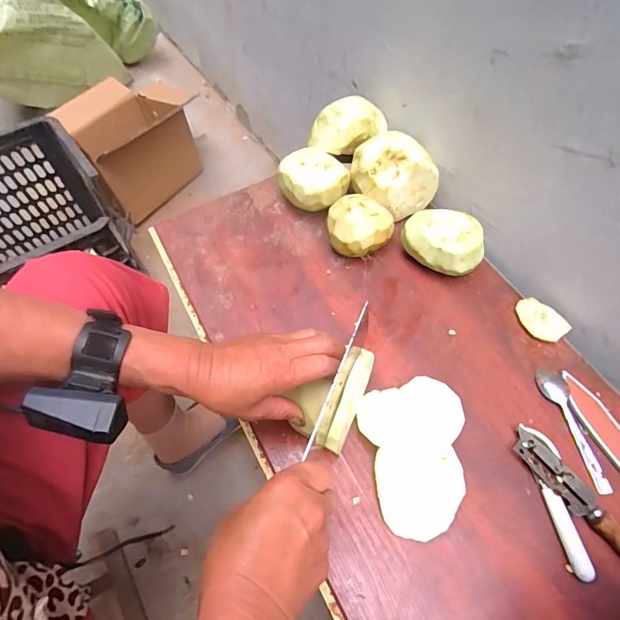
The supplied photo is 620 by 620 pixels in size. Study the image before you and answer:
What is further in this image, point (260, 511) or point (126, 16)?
point (126, 16)

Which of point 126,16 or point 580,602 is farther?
point 126,16

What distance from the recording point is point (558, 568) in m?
0.379

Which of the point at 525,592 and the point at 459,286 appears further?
the point at 459,286

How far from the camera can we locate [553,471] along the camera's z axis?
40.7 centimetres

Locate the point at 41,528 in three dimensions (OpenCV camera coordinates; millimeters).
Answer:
(-244, 198, 349)

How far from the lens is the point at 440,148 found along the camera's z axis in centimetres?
54.2

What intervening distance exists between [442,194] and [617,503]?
430mm

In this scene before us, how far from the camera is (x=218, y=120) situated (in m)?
1.170

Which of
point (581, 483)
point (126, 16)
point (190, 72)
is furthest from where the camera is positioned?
point (190, 72)

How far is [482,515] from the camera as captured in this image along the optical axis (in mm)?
398

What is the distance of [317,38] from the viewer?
0.650 m

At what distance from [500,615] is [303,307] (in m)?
0.383

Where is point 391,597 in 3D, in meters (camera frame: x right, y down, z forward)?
(0.078, 0.275, 0.368)

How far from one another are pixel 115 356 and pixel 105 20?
4.612 feet

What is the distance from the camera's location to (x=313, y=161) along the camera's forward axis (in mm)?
563

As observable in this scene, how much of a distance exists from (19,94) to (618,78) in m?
1.397

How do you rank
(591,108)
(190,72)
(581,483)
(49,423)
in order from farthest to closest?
1. (190,72)
2. (581,483)
3. (591,108)
4. (49,423)

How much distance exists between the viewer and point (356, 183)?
562mm

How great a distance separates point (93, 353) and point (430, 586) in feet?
1.231

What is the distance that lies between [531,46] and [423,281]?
10.84 inches

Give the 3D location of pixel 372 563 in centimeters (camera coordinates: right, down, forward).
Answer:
(6.2, 25.0, 38.0)

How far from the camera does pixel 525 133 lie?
0.432m
